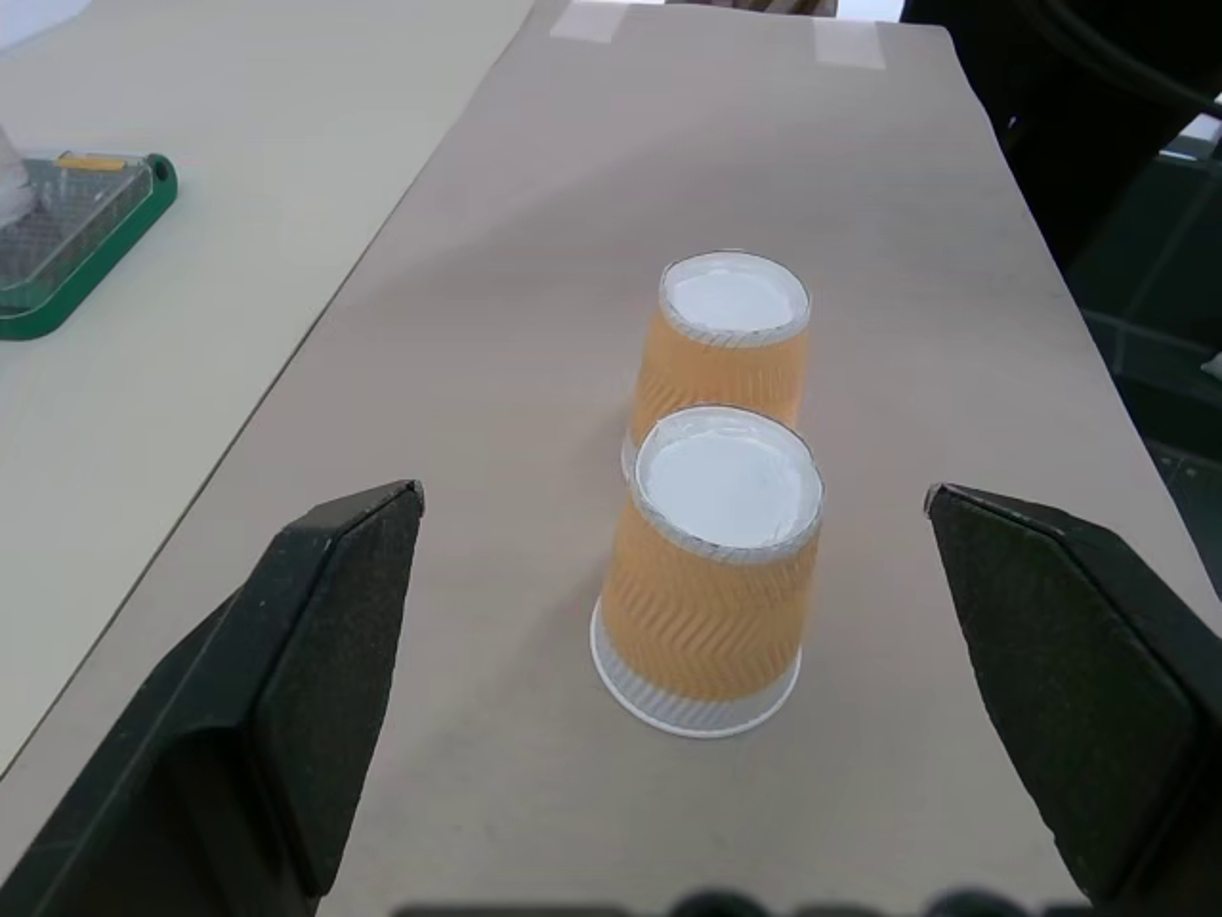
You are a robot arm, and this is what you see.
Operator: Determine whether the cup @ (697, 621) is wider than 24 mm. Answer in JSON.
Robot: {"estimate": true}
Operator: please estimate depth for the cup @ (697, 621)
(in mm) Answer in JSON.
Robot: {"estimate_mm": 195}
